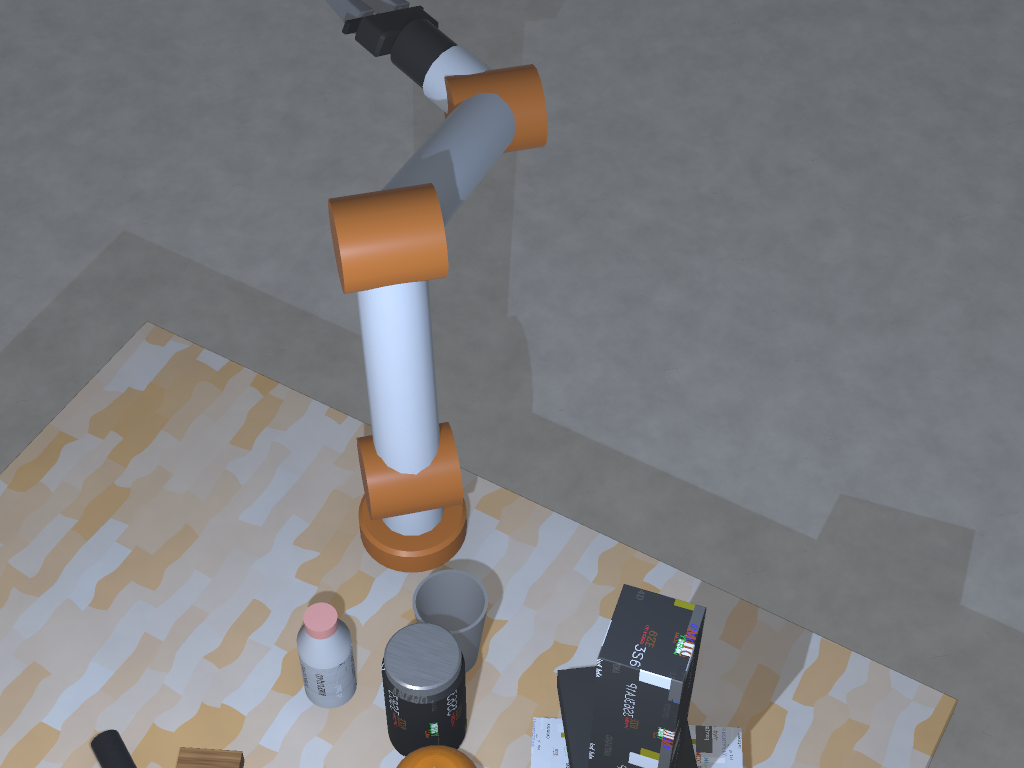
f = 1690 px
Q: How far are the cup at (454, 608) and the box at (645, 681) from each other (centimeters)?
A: 34 cm
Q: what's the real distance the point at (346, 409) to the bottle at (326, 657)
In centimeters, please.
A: 112 cm
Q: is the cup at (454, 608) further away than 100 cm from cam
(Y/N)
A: Y
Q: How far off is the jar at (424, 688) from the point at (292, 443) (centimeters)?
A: 42 cm
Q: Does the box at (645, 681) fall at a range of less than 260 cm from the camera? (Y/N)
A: Y
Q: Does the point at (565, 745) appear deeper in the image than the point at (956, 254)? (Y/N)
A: N
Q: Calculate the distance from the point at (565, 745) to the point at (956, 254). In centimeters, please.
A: 158 cm
